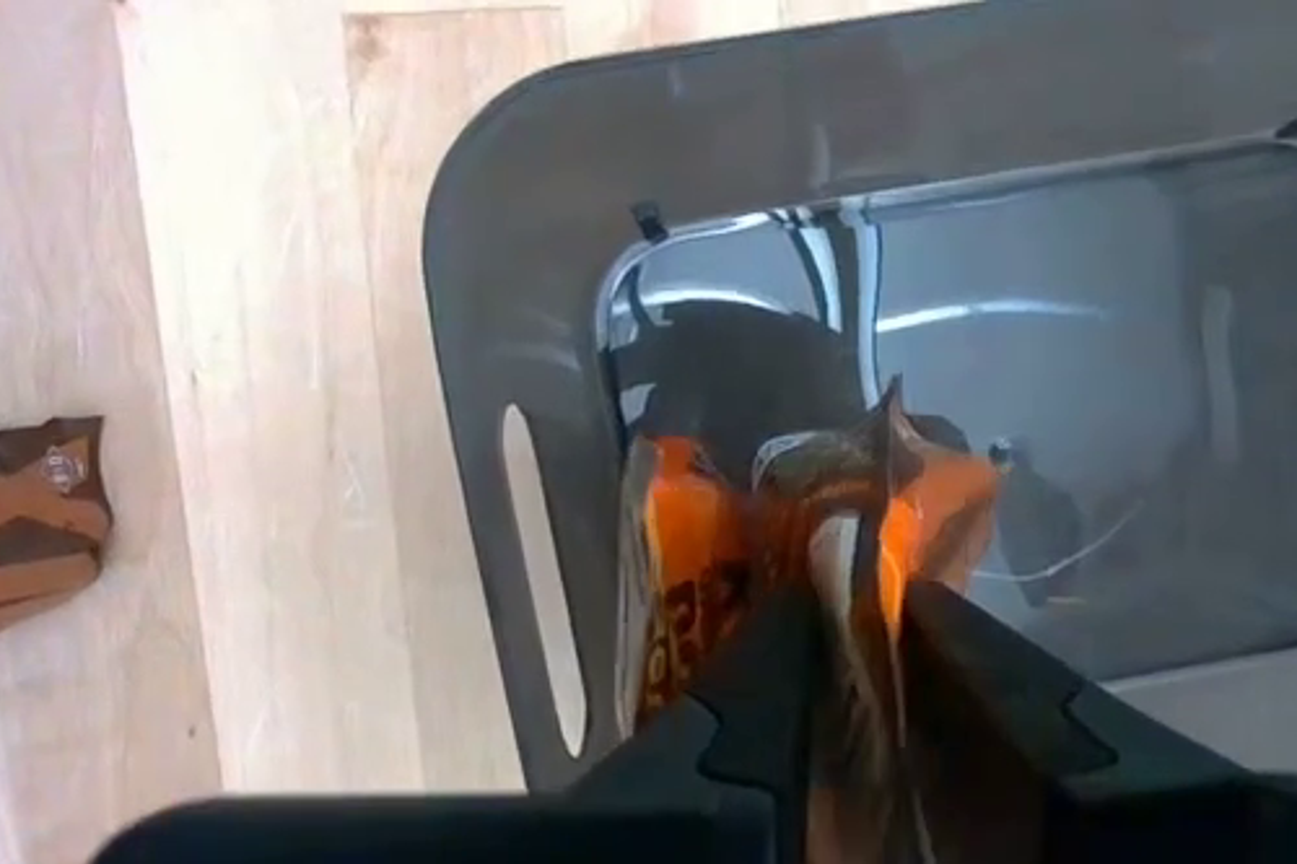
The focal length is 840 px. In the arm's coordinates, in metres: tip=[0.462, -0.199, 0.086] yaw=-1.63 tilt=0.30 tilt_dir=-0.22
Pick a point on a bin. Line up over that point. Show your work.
Bin: pixel (1098, 341)
Going straight down, the gripper lands at: (842, 611)
Offset right in the image ~ 0.072 m
Offset up in the image ~ 0.043 m
Image right, in the arm's axes = (cos(yaw), sin(yaw)) = (cos(-1.63), sin(-1.63)) = (-0.059, -0.998)
Image up, in the arm's axes = (-sin(yaw), cos(yaw)) = (0.998, -0.059)
Move = offset right * image right + offset up * image up = 0.072 * (-0.059, -0.998) + 0.043 * (0.998, -0.059) = (0.039, -0.074) m
New position = tip + move = (0.462, -0.199) + (0.039, -0.074) = (0.501, -0.273) m
Distance to move = sqrt(0.039**2 + (-0.074)**2) = 0.084 m
Lined up before the move (within 0.02 m)? 0.084 >= 0.02, so no
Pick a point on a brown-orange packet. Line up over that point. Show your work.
Brown-orange packet: pixel (787, 559)
Going straight down, the gripper lands at: (842, 611)
Offset right in the image ~ -0.007 m
Offset up in the image ~ 0.008 m
Image right, in the arm's axes = (cos(yaw), sin(yaw)) = (cos(-1.63), sin(-1.63)) = (-0.059, -0.998)
Image up, in the arm's axes = (-sin(yaw), cos(yaw)) = (0.998, -0.059)
Move = offset right * image right + offset up * image up = -0.007 * (-0.059, -0.998) + 0.008 * (0.998, -0.059) = (0.008, 0.007) m
New position = tip + move = (0.462, -0.199) + (0.008, 0.007) = (0.470, -0.192) m
Distance to move = sqrt(0.008**2 + 0.007**2) = 0.011 m
Lined up before the move (within 0.02 m)? 0.011 < 0.02, so yes
